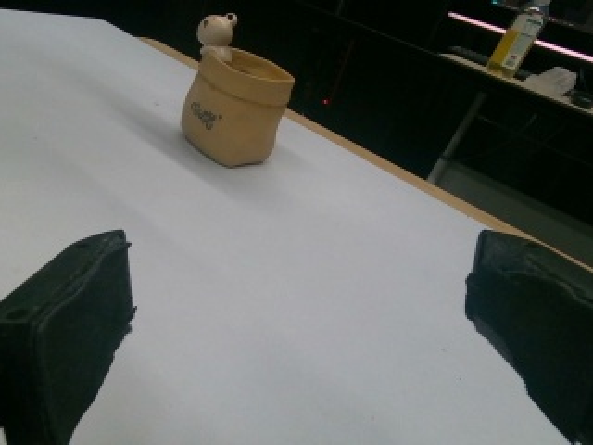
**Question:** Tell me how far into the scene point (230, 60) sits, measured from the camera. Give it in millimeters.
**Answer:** Approximately 315 millimeters.

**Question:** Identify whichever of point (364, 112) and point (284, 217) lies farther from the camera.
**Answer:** Point (364, 112) is further away.

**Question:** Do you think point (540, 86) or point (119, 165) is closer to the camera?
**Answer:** Point (119, 165) is closest.

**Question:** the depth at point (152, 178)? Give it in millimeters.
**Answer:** About 277 millimeters from the camera.

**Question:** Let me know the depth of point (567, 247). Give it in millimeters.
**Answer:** Around 1544 millimeters.

